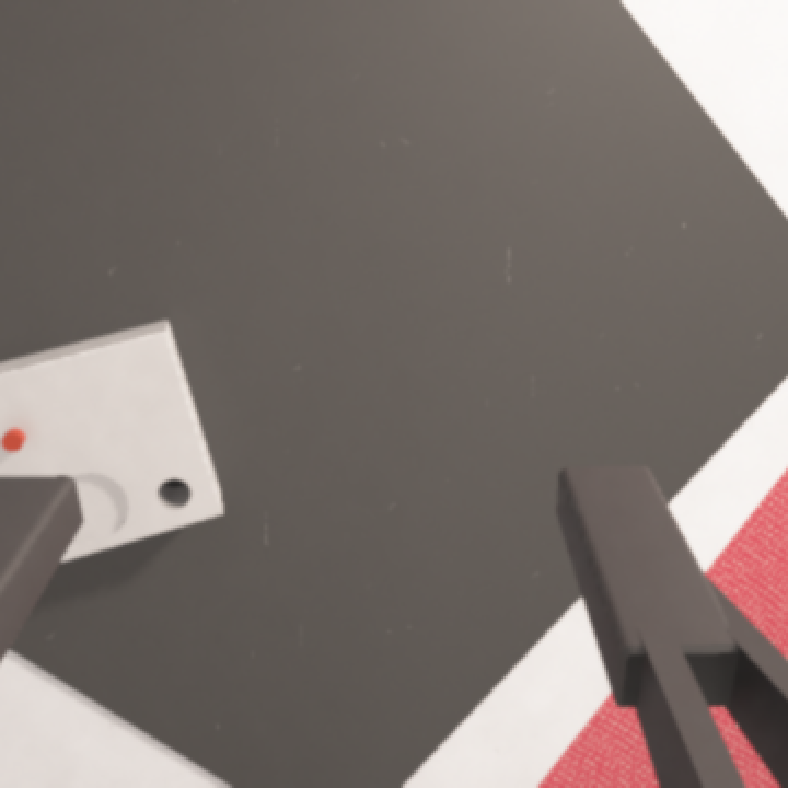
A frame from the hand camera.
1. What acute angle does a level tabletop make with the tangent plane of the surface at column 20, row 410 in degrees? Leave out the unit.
0
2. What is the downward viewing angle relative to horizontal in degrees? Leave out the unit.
70
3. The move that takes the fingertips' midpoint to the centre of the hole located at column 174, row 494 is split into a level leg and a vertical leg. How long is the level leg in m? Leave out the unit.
0.11
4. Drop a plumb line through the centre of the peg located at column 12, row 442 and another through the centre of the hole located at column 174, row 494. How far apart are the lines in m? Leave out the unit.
0.07
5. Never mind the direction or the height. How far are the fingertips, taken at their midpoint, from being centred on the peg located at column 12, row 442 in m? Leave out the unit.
0.12
